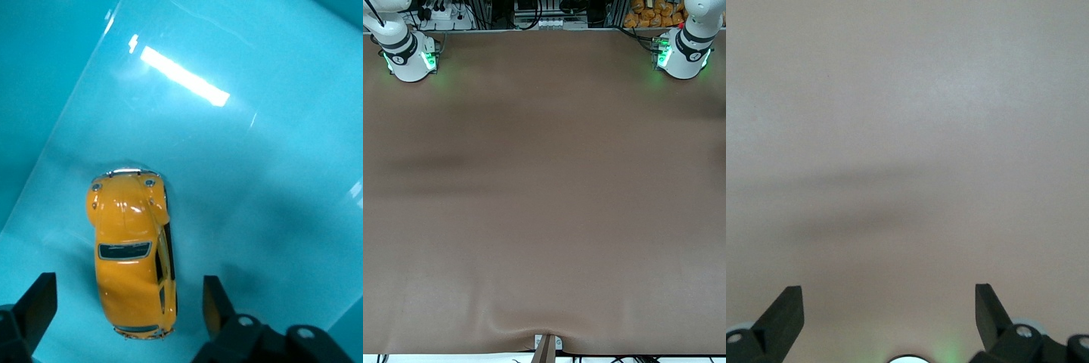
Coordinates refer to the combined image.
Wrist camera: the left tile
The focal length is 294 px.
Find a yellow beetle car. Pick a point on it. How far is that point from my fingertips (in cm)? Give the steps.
Where the fingertips would meet: pixel (129, 295), depth ≈ 16.4 cm
Yellow beetle car: pixel (132, 250), depth ≈ 16.4 cm
Forward = object depth − fingertip depth = 16.4 − 16.4 = 0.0 cm
Right of the fingertips ≈ 0.1 cm
Down from the fingertips ≈ -2.5 cm
Straight-line distance = √(forward² + right² + down²) = √(0.0² + 0.1² + (-2.5)²) = 2.5 cm
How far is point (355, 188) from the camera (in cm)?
17.1
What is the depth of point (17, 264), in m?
0.213
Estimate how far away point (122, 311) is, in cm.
16.8
